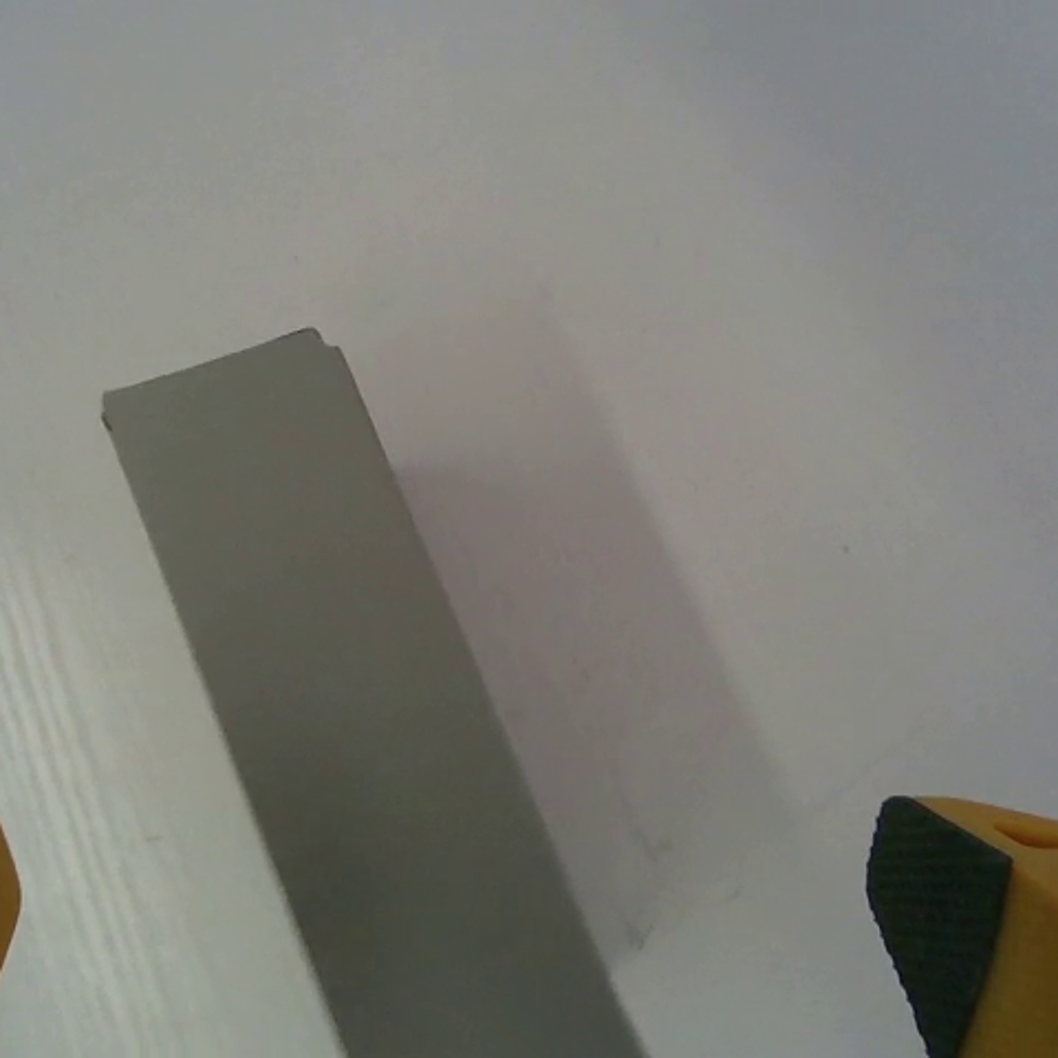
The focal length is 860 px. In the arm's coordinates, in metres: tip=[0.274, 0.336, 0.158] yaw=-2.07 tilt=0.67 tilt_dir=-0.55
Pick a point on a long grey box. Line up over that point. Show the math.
Long grey box: at (311, 589)
Going straight down, the gripper lands at: (437, 773)
Offset right in the picture ≈ -0.021 m
Offset up in the picture ≈ 0.034 m
Picture right, in the arm's axes = (cos(yaw), sin(yaw)) = (cos(-2.07), sin(-2.07)) = (-0.479, -0.878)
Picture up, in the arm's axes = (-sin(yaw), cos(yaw)) = (0.878, -0.479)
Move = offset right × picture right + offset up × picture up = -0.021 × (-0.479, -0.878) + 0.034 × (0.878, -0.479) = (0.040, 0.002) m
Goal = tip + move = (0.274, 0.336) + (0.040, 0.002) = (0.314, 0.338) m
Length of the move = √(0.040² + 0.002²) = 0.040 m
Already lined up (within 0.02 m)? 0.040 ≥ 0.02, so no
